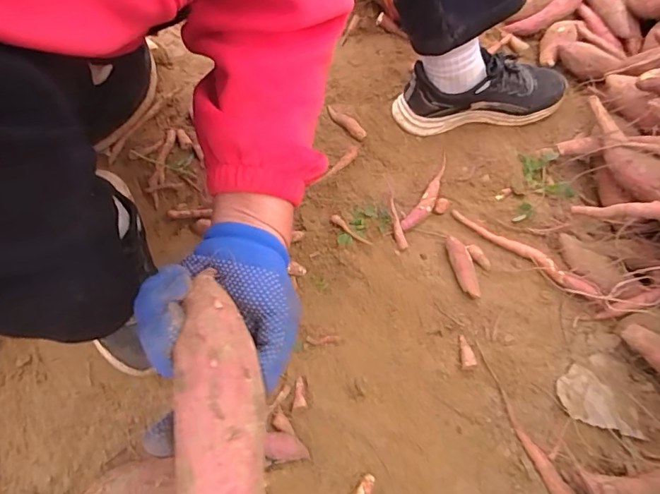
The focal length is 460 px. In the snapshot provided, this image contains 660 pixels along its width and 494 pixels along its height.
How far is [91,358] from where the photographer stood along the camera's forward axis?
51.2 cm

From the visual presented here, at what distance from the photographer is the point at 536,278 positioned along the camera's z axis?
0.576 meters

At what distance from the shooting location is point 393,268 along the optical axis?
573mm

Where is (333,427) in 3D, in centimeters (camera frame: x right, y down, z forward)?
(0.4, 19.0, 48.3)

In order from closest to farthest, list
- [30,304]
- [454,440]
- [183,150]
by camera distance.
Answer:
[30,304], [454,440], [183,150]

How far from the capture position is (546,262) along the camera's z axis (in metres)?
0.573

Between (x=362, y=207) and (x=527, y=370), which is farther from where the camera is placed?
(x=362, y=207)

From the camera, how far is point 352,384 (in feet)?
1.652

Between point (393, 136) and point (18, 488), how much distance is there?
2.026ft

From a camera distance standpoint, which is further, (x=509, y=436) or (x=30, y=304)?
(x=509, y=436)

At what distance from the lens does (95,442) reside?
478mm

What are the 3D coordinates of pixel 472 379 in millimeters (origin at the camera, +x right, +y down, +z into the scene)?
(162, 150, 521)

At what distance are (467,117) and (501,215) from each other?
0.171 metres

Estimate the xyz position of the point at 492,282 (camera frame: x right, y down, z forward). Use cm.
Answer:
(20.7, 4.5, 58.4)

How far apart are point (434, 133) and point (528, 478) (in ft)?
1.529

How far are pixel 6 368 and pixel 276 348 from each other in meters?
0.397

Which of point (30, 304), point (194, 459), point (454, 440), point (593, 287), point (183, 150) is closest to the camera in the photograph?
point (194, 459)

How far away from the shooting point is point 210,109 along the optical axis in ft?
1.173

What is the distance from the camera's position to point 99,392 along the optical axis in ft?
1.629

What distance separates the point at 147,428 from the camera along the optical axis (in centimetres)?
48.6

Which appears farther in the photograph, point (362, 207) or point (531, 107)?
point (531, 107)

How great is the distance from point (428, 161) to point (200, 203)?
13.05 inches

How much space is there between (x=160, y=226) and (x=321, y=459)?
35.6 cm
